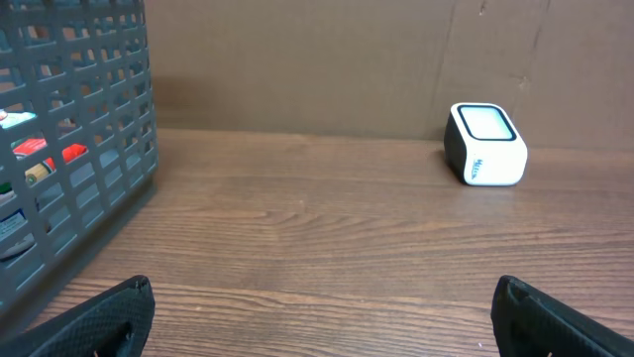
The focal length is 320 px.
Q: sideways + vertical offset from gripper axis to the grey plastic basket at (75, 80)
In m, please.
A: left 0.198 meters; up 0.030 meters
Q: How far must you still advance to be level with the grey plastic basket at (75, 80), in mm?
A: approx. 198 millimeters
